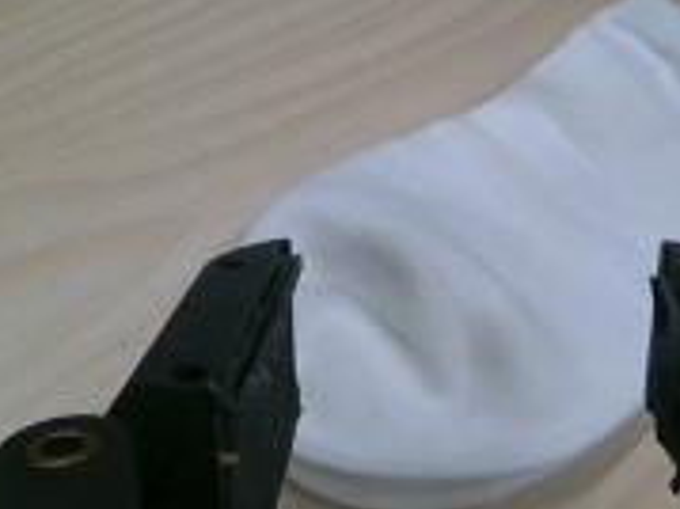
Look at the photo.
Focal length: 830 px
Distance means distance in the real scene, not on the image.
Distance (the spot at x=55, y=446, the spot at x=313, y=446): 8.5 cm
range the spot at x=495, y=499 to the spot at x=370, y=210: 6.4 cm
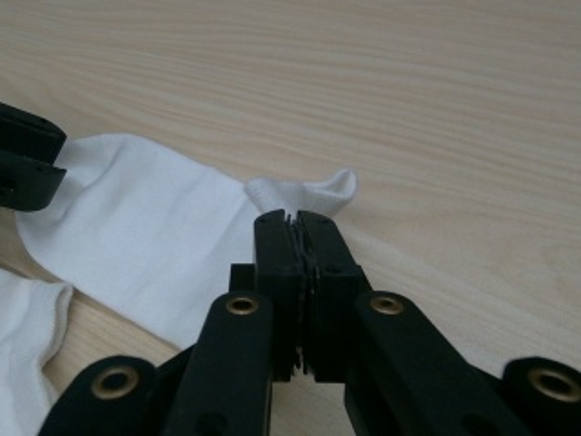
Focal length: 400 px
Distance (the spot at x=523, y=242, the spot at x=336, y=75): 13.8 cm
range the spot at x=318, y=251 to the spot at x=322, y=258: 0.3 cm
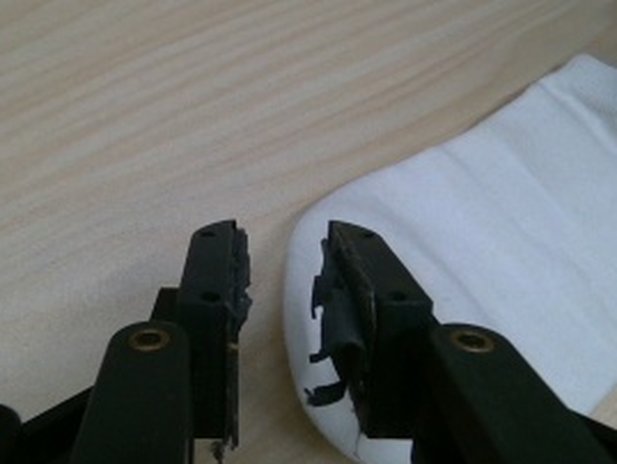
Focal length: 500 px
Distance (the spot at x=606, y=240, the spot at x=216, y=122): 12.7 cm
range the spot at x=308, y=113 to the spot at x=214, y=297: 9.6 cm
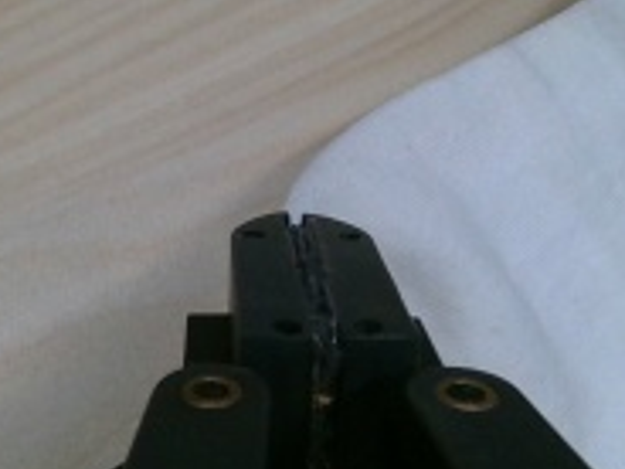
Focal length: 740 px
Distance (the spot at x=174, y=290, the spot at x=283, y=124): 4.5 cm
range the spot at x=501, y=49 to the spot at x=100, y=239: 9.3 cm
